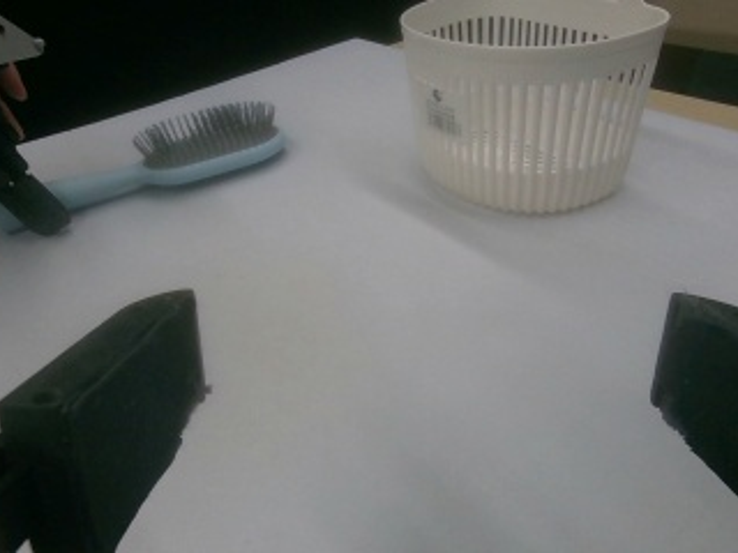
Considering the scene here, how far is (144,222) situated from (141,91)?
1.311 ft

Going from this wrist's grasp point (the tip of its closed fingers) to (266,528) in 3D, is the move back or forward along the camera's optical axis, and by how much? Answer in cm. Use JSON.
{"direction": "forward", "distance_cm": 8.5}

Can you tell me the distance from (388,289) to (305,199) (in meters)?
0.12

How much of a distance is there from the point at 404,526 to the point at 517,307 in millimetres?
134

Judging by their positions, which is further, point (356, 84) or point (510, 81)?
point (356, 84)

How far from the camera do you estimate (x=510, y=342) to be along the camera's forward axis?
256 millimetres

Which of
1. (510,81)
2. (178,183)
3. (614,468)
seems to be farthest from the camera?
(178,183)

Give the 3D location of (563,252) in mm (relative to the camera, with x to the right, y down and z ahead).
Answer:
(120, -15, 307)

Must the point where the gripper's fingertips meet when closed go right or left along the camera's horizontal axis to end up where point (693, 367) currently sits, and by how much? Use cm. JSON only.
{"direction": "right", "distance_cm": 4.2}

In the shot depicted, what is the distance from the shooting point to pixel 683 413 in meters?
0.08

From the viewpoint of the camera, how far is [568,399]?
8.92 inches

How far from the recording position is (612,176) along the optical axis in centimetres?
33.3

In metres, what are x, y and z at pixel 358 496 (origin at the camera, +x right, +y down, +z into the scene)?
(-0.004, 0.090, 0.203)

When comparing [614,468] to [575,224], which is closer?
[614,468]

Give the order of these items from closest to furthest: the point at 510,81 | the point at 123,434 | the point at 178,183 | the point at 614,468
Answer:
the point at 123,434
the point at 614,468
the point at 510,81
the point at 178,183

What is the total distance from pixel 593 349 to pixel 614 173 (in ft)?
0.48

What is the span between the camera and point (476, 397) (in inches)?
9.16

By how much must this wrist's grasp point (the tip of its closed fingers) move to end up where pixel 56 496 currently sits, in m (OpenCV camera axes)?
(-0.047, 0.017, -0.055)

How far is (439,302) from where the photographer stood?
283 mm

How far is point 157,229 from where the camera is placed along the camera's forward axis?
1.213 ft

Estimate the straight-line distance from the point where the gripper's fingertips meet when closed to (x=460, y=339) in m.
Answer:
0.15

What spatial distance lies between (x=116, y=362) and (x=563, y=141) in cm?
30.8

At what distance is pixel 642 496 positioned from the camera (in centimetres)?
19.0

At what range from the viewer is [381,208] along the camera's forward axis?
36.2 cm

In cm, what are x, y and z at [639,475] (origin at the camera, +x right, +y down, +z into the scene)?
(10.8, 8.0, 19.6)

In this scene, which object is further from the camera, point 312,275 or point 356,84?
point 356,84

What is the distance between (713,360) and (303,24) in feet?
2.66
